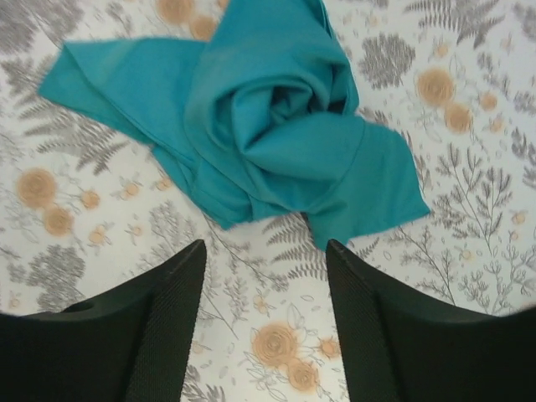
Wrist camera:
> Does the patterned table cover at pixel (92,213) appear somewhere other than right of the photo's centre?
Yes
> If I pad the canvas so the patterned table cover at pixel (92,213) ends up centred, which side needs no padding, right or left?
Right
